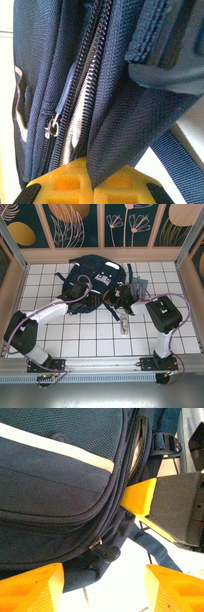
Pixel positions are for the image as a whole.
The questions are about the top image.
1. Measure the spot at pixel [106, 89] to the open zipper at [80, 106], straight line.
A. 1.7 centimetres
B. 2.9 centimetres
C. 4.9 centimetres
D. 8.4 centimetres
A.
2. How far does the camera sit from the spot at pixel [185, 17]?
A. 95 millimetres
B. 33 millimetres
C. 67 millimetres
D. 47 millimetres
D.
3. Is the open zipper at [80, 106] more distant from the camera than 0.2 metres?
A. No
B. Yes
A.
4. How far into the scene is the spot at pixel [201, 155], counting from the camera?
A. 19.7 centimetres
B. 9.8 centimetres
B.
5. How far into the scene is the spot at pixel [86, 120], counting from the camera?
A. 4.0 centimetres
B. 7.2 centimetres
B.
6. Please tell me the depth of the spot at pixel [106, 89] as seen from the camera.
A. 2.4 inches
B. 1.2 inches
A.
